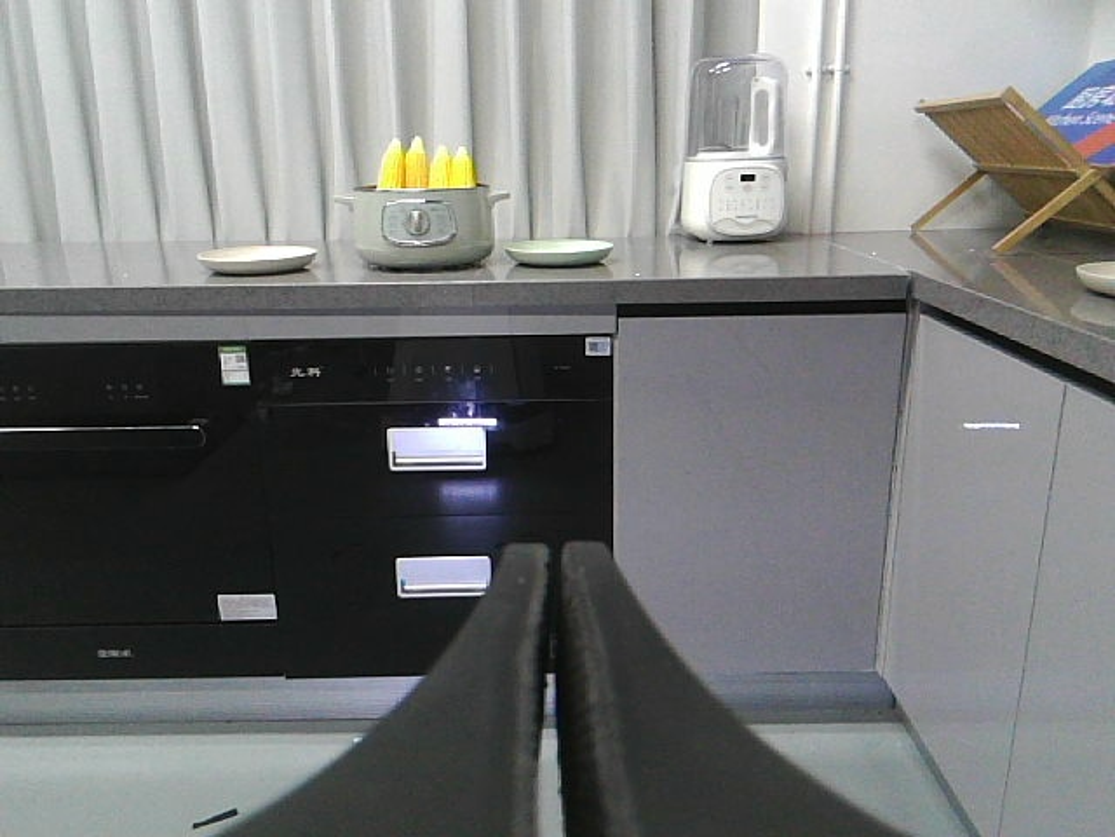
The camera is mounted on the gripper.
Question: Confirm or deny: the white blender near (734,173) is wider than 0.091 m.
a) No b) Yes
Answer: b

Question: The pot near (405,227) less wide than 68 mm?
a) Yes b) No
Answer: b

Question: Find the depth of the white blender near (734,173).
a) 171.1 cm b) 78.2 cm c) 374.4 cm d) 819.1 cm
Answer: a

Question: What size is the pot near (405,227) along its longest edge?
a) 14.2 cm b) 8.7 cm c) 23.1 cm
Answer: c

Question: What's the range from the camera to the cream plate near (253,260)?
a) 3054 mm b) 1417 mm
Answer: b

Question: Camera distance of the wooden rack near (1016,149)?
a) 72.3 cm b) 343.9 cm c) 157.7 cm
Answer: c

